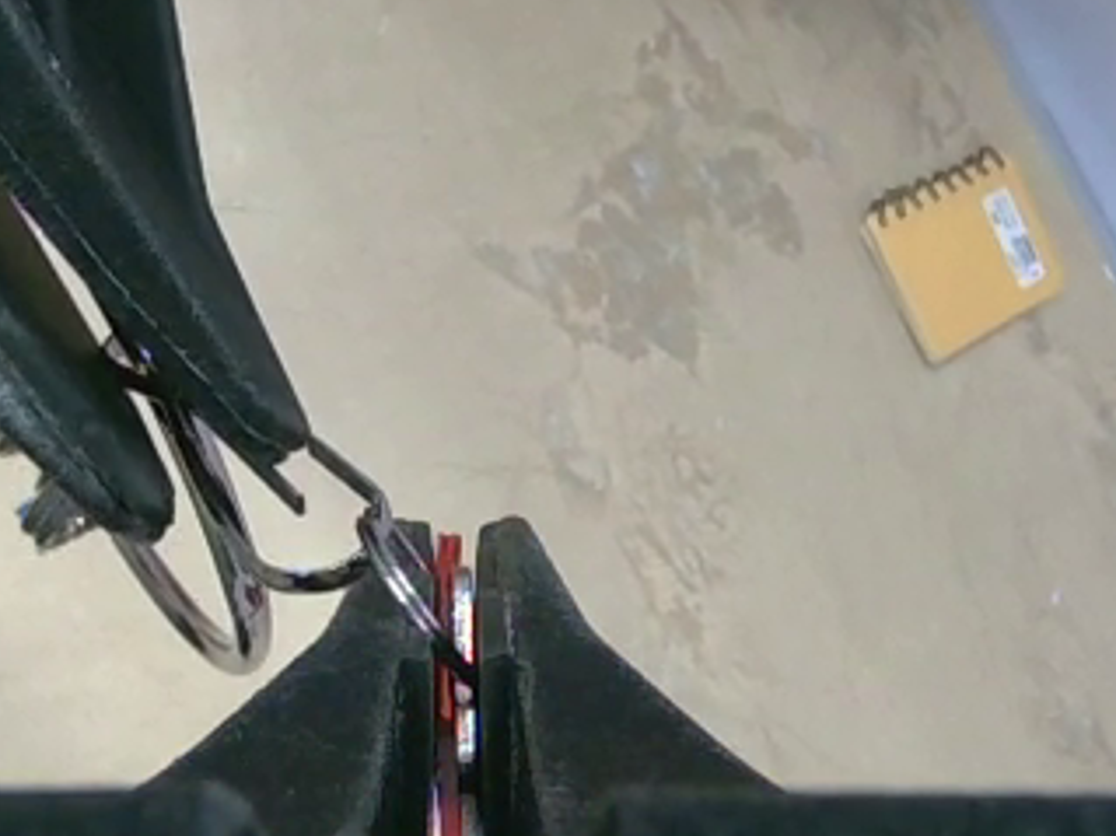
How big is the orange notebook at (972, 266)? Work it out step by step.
Actual size ~ 8.4 cm
Edge pixels: (928, 177), (1001, 324)
Apparent size = sqrt((1001 - 928)**2 + (324 - 177)**2) = 164 px
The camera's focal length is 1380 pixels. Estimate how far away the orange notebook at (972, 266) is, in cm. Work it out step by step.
Depth = focal length * actual size / apparent size = 1380 * 8.4 / 164 = 70.7 cm
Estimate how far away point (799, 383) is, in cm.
65.7
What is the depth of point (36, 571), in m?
0.51
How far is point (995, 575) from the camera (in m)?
0.68
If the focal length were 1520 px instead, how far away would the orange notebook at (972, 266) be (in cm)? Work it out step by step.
Depth = focal length * actual size / apparent size = 1520 * 8.4 / 164 = 77.9 cm
